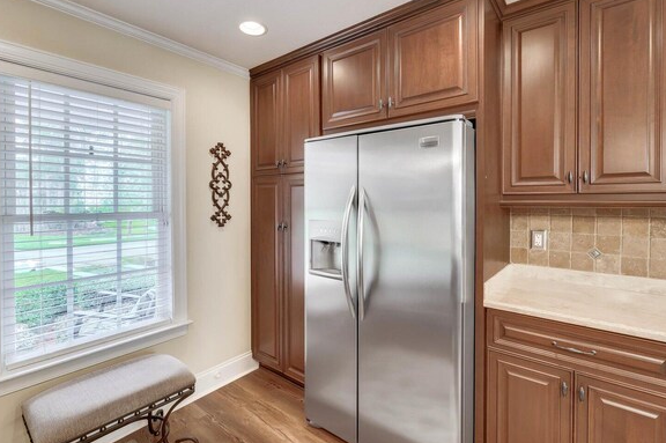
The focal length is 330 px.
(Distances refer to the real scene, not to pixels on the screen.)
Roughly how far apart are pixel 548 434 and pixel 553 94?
5.30 ft

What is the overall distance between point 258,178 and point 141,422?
1.80 metres

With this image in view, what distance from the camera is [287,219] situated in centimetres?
246

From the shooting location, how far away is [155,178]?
2230 mm

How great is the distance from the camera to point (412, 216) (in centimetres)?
161

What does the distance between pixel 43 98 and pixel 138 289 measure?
1.19 metres

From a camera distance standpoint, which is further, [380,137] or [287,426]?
[287,426]

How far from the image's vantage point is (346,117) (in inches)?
81.6

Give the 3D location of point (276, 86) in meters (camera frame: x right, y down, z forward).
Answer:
(-0.42, -1.03, 2.51)

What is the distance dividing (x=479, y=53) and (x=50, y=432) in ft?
8.35

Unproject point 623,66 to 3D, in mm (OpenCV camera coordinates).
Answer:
(1349, -720, 1514)

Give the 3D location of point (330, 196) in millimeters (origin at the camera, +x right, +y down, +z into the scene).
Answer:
(-16, -151, 1941)

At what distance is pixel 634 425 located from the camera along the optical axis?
1315mm

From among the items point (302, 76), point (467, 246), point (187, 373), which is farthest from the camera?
point (302, 76)

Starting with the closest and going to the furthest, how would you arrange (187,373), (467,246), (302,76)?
(467,246)
(187,373)
(302,76)

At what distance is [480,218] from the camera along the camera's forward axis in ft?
5.22

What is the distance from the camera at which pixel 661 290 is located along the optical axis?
1686 millimetres

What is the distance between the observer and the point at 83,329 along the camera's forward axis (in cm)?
195

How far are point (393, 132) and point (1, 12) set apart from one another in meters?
1.99

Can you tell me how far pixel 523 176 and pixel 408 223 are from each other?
28.6 inches

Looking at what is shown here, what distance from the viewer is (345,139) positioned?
1846 millimetres

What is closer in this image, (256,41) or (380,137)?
(380,137)

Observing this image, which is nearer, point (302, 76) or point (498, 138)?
point (498, 138)
